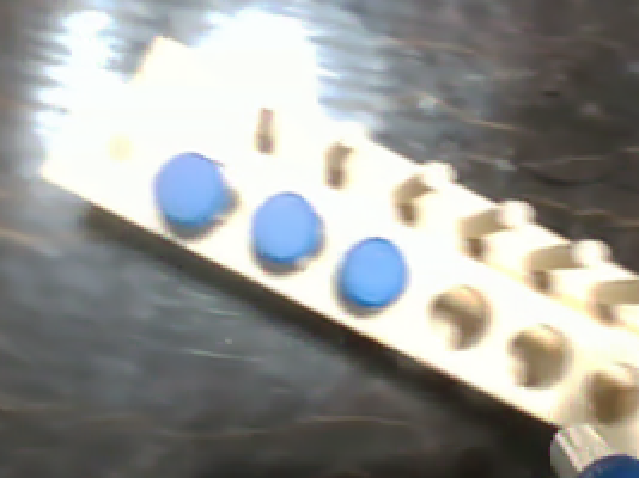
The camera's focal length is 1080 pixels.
[request] I wonder if the point at (197, 154) is further away from the camera than the point at (10, 15). Answer yes or no.
[reply] no
[request] Find the distance between the point at (326, 1) and the camera. I need it in inches. No need to be exact. Digits only.
[reply] 16
[request] How much distance separates the camera from the point at (307, 13)? I need it in inches. No need to be exact. Digits only.
[reply] 16
[request] the depth at the point at (609, 221)? I need it in inches. No need to be exact. Digits only.
[reply] 17
[request] Guess how far the point at (29, 452) is from the lens. I need it in inches. No need to be exact. Digits only.
[reply] 16
